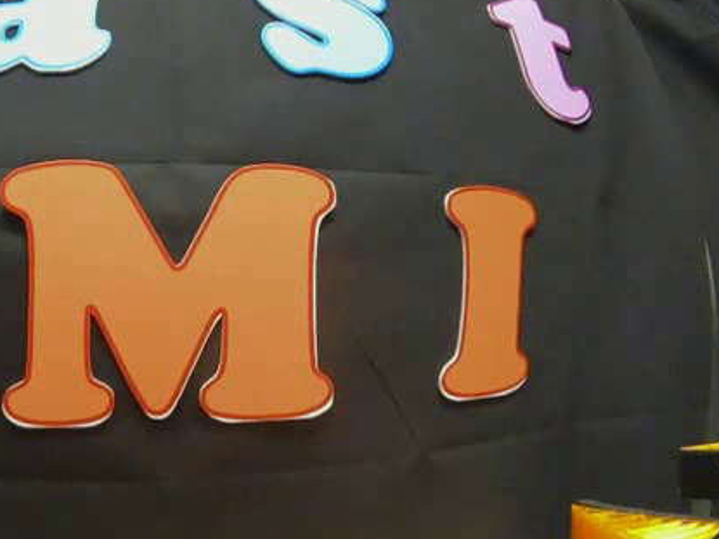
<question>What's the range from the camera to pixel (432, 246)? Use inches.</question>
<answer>27.5</answer>
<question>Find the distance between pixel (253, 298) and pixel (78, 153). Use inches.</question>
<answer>10.4</answer>
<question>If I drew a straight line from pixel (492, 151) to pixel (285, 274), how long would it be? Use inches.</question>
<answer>14.9</answer>
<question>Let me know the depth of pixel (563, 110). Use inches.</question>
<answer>33.5</answer>
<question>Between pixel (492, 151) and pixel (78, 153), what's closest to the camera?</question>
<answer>pixel (78, 153)</answer>
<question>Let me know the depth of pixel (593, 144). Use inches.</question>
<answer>35.1</answer>
